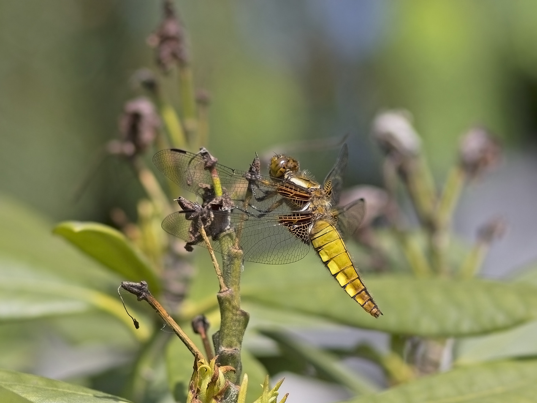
> How wide is the brown seed capsule near <135, 128>, so I know how far to open the claw?
~1.1 cm
> Set the gripper width for the plant stem near <231, 312>: how wide is it?
~0.6 cm
> How much does the brown seed capsule near <135, 128> measure along its longest side?
~1.6 cm
> please estimate depth for the brown seed capsule near <135, 128>
~27.0 cm
> Now find how far the brown seed capsule near <135, 128> is from the dragonfly near <268, 212>.
~4.7 cm
> I'm trying to figure out if the plant stem near <231, 312> or the large glossy leaf near <414, 302> is closer to the camera. Which?
the plant stem
